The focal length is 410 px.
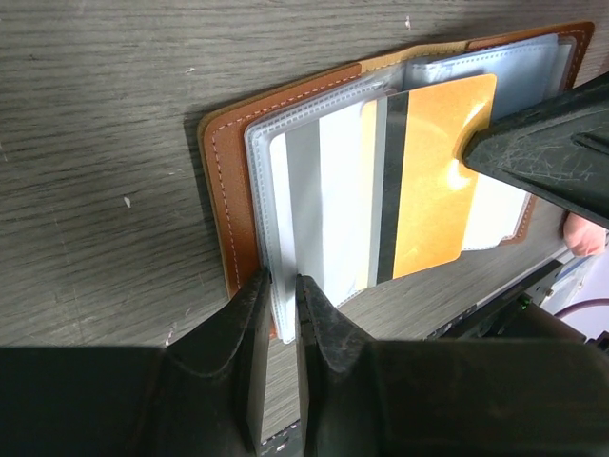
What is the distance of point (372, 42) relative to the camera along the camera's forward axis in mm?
129

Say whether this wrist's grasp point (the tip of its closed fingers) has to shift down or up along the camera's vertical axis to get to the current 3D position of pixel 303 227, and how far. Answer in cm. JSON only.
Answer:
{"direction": "up", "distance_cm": 1.9}

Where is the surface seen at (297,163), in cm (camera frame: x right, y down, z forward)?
(-0.2, -1.9, 12.3)

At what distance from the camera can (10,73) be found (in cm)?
7.6

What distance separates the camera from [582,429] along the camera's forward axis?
0.03 m

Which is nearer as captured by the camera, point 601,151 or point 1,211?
point 1,211

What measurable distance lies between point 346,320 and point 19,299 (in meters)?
0.08

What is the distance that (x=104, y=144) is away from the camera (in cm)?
9.4

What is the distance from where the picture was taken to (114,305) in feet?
0.39

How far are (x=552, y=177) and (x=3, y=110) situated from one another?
0.554 ft

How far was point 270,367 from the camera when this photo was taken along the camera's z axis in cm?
19.3

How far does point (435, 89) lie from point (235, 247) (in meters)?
0.08

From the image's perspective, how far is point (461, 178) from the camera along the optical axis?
166 mm

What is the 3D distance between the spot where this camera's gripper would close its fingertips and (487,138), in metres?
0.09

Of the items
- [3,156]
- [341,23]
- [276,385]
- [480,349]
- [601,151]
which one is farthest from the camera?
[276,385]

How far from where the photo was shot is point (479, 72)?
141 millimetres

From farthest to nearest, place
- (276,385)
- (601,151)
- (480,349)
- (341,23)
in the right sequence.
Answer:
(276,385), (601,151), (341,23), (480,349)

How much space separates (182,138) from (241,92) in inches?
0.79

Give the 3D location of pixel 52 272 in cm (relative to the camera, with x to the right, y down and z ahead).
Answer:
(-6.4, 1.1, 10.1)

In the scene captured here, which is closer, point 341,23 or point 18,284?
point 18,284

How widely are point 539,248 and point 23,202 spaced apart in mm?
402

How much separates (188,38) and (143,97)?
17 mm

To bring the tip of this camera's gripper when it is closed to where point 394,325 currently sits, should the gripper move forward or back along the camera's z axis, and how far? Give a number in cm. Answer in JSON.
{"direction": "forward", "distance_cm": 11.1}

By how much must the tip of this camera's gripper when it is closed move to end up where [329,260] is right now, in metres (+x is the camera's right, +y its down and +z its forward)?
(0.018, -0.007, 0.007)

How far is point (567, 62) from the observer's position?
0.15m

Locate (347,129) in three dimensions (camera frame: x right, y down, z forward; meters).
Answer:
(0.013, -0.031, 0.130)

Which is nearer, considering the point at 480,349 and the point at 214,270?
the point at 480,349
